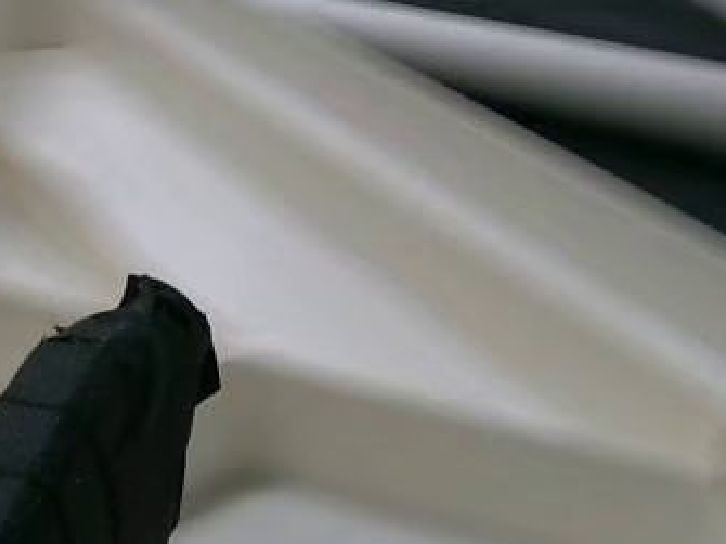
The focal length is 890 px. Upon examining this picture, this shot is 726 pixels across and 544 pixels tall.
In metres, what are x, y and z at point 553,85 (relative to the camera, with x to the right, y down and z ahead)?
(0.083, -0.081, 0.373)

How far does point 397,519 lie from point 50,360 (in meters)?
0.119

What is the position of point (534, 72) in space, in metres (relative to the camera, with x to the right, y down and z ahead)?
(0.074, -0.086, 0.373)

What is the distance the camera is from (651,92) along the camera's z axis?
0.363 metres

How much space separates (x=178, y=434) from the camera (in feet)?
0.315

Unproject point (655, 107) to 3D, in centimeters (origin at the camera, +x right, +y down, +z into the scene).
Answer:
(12.5, -7.0, 36.4)

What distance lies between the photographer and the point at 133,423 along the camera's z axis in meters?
0.083

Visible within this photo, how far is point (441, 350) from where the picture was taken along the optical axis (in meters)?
0.246

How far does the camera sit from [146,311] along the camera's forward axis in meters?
0.092

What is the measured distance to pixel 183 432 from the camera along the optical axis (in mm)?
98

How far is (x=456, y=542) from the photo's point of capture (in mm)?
182

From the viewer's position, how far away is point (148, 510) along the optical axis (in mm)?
87

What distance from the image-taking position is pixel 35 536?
66 millimetres
